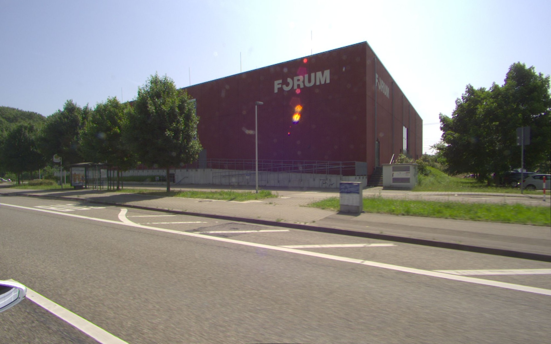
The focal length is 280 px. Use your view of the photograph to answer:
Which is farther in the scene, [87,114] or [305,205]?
[87,114]

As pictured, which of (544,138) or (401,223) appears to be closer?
(401,223)

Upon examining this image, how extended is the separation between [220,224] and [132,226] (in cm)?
275

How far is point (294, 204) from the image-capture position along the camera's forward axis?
1294cm

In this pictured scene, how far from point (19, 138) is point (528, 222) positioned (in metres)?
49.6

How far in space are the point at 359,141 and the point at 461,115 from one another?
28.6ft

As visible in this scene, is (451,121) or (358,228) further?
(451,121)

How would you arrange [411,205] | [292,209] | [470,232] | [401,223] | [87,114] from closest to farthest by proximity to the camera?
[470,232], [401,223], [411,205], [292,209], [87,114]

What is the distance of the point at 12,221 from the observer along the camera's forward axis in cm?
974

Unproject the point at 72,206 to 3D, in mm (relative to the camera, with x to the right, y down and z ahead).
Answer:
(-10647, 1491, 14762)

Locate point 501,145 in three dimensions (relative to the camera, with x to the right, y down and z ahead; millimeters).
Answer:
(16883, -2305, 21099)

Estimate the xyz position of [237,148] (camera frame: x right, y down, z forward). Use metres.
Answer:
(-4.42, -3.22, 32.29)

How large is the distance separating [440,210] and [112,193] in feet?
69.2

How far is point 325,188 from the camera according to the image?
72.9 feet

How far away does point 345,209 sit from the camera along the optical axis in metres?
10.6

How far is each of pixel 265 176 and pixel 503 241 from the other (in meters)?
22.8

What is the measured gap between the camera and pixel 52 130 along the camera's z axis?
27.6m

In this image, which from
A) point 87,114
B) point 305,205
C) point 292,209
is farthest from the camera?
point 87,114

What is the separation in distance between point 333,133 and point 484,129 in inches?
460

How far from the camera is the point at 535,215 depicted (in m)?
8.26

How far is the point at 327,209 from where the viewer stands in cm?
1134

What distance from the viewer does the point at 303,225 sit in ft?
28.3

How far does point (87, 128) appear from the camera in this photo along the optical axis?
28277 mm
